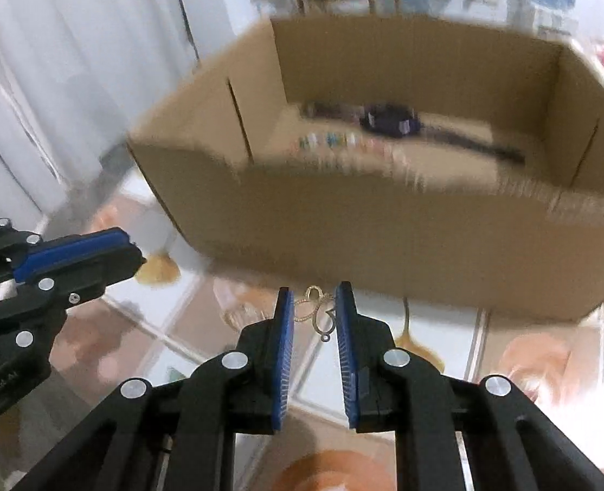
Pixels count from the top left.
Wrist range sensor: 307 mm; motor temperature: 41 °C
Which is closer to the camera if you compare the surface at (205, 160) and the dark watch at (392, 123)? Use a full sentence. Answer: Out of the surface at (205, 160) and the dark watch at (392, 123), closest to the camera is the surface at (205, 160).
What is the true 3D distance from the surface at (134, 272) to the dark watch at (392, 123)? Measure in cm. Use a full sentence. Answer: distance from the surface at (134, 272) to the dark watch at (392, 123) is roughly 25.4 centimetres
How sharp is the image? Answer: Slightly blurry and grainy
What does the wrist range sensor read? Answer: 307 mm
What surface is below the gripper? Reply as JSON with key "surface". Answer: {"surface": "patterned tiles"}
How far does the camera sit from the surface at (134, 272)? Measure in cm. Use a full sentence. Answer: The estimated depth of the surface at (134, 272) from the camera is 14.4 centimetres.
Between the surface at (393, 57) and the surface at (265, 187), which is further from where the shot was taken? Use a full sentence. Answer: Of the surface at (265, 187) and the surface at (393, 57), the more remote from the camera is the surface at (393, 57).
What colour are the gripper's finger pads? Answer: The gripper's finger pads are blue.
